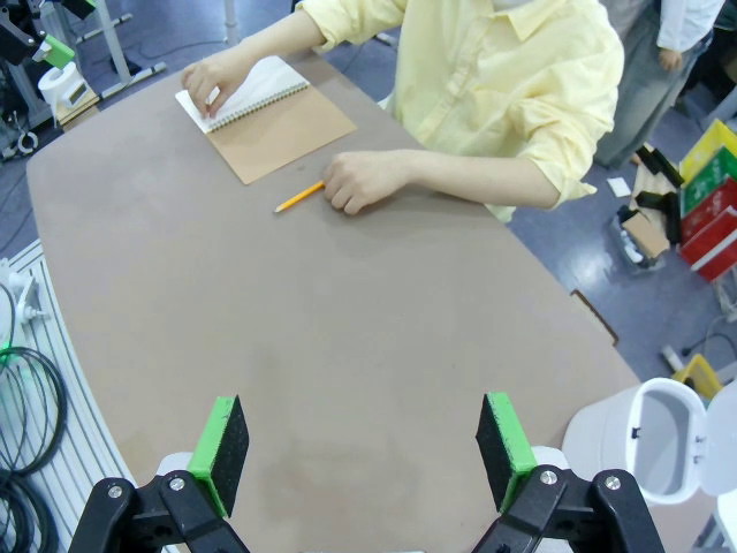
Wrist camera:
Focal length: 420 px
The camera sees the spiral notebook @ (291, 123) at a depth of 25.0 inches.
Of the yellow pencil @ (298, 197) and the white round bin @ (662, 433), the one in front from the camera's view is the white round bin.
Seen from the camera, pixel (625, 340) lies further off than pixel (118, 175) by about 37.6 inches.
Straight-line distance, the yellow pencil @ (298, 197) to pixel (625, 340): 61.2 inches.
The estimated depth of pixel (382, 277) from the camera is 20.9 inches.
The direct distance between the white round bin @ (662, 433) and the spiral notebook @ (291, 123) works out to 27.5 inches.
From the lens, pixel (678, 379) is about 51.1 inches away.
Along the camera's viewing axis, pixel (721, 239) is 59.7 inches out.
